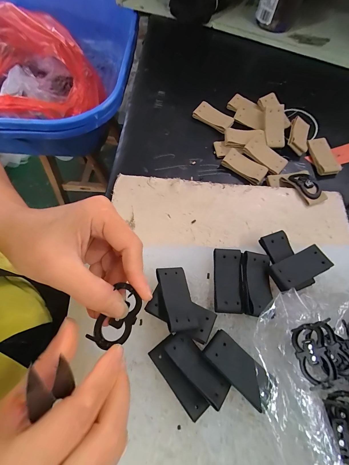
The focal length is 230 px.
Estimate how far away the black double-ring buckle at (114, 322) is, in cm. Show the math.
Edge pixels: (134, 289), (100, 348)
Physical size ≈ 5.0 cm
Size in the image = √((134 - 100)² + (348 - 289)²) = 68 px
Depth = focal length · physical size / size in the image = 230 · 5.0 / 68 = 16.9 cm
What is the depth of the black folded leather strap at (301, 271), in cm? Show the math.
Edge pixels: (275, 283), (327, 258)
Physical size ≈ 5.6 cm
Size in the image = √((327 - 275)² + (283 - 258)²) = 58 px
Depth = focal length · physical size / size in the image = 230 · 5.6 / 58 = 22.2 cm
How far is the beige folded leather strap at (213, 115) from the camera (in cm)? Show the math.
Edge pixels: (196, 107), (230, 127)
Physical size ≈ 6.2 cm
Size in the image = √((230 - 196)² + (127 - 107)²) = 39 px
Depth = focal length · physical size / size in the image = 230 · 6.2 / 39 = 36.6 cm
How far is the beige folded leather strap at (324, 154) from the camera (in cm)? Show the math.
Edge pixels: (314, 139), (332, 174)
Physical size ≈ 5.9 cm
Size in the image = √((332 - 314)² + (174 - 139)²) = 39 px
Depth = focal length · physical size / size in the image = 230 · 5.9 / 39 = 34.8 cm
